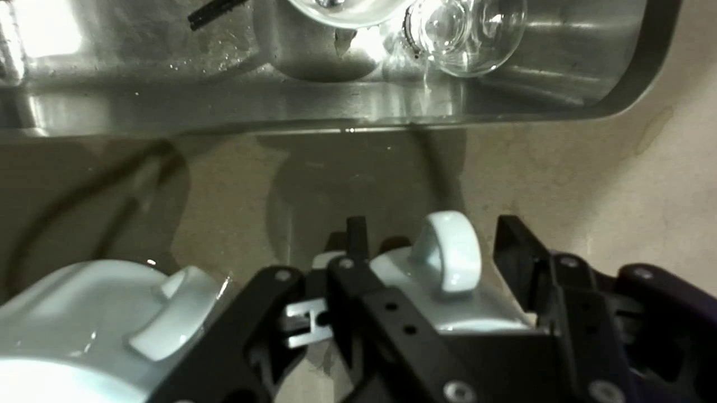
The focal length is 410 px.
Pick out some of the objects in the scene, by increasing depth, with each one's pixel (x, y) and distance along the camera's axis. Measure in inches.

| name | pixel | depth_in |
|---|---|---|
| metal sink basin | [68, 67] | 12.4 |
| clear glass cup | [463, 38] | 13.2 |

